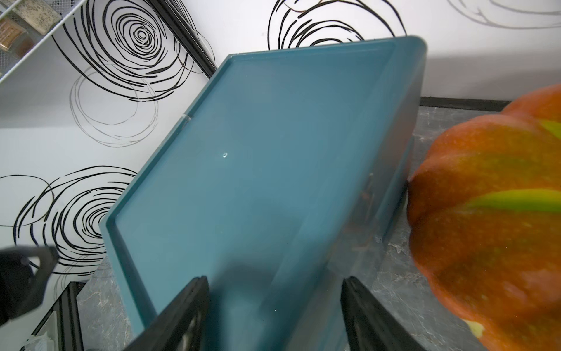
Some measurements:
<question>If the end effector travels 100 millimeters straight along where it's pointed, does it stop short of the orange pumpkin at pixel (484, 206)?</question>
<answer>nope</answer>
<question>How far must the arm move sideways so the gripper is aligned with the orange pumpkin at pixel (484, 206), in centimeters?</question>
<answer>right: 15.0</answer>
